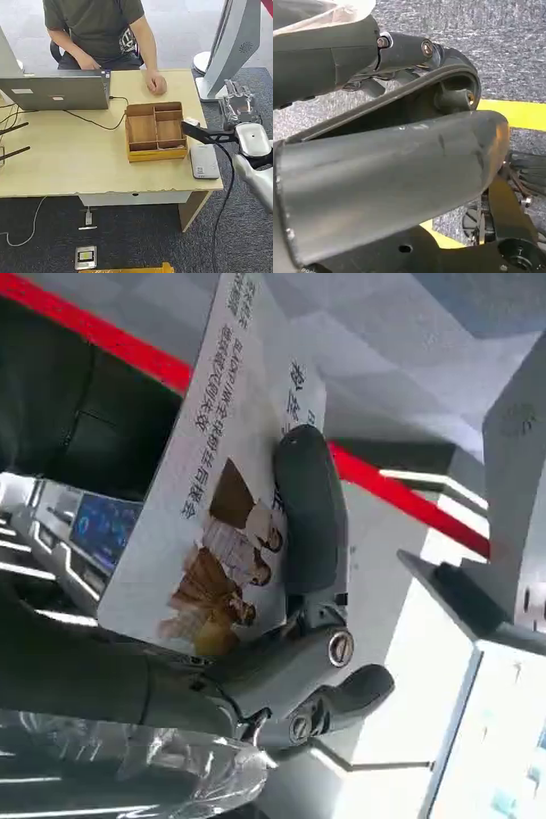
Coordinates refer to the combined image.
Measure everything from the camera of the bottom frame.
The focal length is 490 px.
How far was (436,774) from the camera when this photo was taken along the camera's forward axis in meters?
3.44

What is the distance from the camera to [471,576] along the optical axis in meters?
1.12

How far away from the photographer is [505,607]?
1.04 m

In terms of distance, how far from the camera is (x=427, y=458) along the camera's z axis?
305.2 cm

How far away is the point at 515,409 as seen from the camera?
1.14 m

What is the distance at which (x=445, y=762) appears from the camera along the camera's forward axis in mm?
3434

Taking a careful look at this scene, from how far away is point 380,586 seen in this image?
3066 millimetres

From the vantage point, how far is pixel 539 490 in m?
1.06

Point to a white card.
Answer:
(224,490)
